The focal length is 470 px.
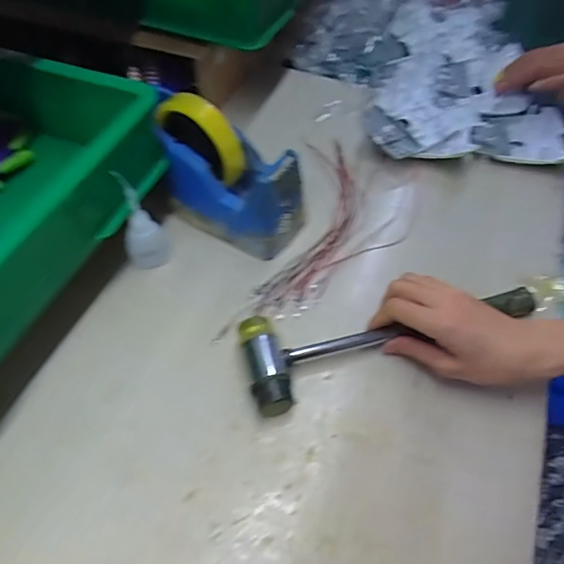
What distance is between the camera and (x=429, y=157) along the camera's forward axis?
538 millimetres

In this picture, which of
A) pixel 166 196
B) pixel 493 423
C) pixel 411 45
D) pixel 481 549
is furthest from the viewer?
pixel 411 45

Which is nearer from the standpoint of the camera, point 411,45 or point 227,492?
point 227,492

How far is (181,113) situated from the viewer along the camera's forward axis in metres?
0.428

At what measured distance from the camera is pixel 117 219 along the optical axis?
1.310 ft

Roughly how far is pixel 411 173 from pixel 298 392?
11.56 inches

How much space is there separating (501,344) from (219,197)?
0.902 feet

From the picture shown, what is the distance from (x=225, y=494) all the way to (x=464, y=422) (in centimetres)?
19.4

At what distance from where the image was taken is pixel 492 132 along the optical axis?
56.0 centimetres

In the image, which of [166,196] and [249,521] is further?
[166,196]

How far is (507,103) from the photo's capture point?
0.573 meters

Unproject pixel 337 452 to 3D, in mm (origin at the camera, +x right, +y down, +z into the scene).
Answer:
(43, 131, 363)

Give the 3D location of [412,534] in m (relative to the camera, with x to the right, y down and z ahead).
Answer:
(0.092, 0.178, 0.333)

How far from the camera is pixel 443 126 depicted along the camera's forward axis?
1.786 feet

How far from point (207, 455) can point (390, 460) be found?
0.140 m

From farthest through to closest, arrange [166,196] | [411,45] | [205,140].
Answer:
[411,45] > [166,196] > [205,140]

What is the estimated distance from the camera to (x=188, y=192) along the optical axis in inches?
18.05

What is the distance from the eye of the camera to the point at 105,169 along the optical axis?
1.199ft

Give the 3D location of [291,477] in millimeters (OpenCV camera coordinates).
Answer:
(7, 146, 353)

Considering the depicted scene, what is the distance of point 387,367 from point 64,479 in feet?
0.877

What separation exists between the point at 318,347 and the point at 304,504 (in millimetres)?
119

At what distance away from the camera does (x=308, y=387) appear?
0.395m

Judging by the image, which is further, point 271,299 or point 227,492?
point 271,299
